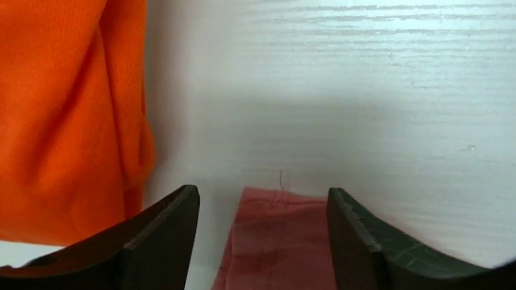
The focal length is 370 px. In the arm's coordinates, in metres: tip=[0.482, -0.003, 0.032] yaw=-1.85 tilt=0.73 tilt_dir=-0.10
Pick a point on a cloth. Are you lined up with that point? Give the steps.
Cloth: pixel (65, 145)
Where the gripper would land if lowered straight down: (270, 182)
Offset right in the image: about -0.060 m
Offset up in the image: about 0.023 m
Image right, in the arm's axes = (cos(yaw), sin(yaw)) = (cos(-1.85), sin(-1.85)) = (-0.276, -0.961)
Image up, in the arm's axes = (-sin(yaw), cos(yaw)) = (0.961, -0.276)
Move = offset right * image right + offset up * image up = -0.060 * (-0.276, -0.961) + 0.023 * (0.961, -0.276) = (0.039, 0.051) m
Goal = tip + move = (0.482, -0.003) + (0.039, 0.051) = (0.521, 0.048) m
Distance to move = sqrt(0.039^2 + 0.051^2) = 0.064 m
Lined up (within 0.02 m)? 0.064 >= 0.02, so no
